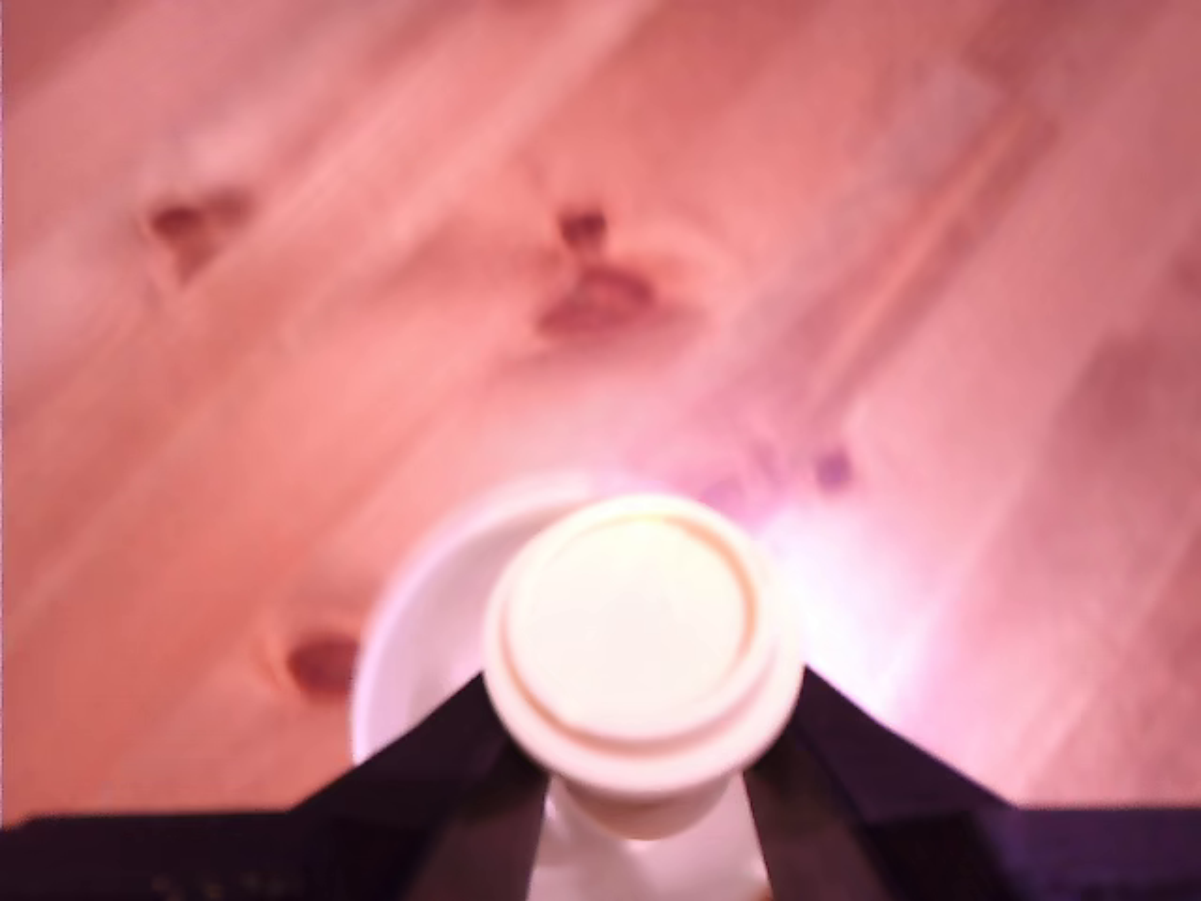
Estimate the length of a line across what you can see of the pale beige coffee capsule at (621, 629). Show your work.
True size ≈ 3.2 cm
Edge pixels: (529, 540), (756, 759)
Apparent size = √((756 - 529)² + (759 - 540)²) = 315 px
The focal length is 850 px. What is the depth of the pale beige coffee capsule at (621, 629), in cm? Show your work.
Distance from the camera = focal length × true size / apparent size = 850 × 3.2 / 315 = 8.6 cm
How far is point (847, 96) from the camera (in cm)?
28.0
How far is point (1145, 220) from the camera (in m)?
0.27
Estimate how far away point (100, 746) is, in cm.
21.8
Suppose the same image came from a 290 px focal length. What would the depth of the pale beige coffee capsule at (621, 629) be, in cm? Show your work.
Distance from the camera = focal length × true size / apparent size = 290 × 3.2 / 315 = 2.9 cm
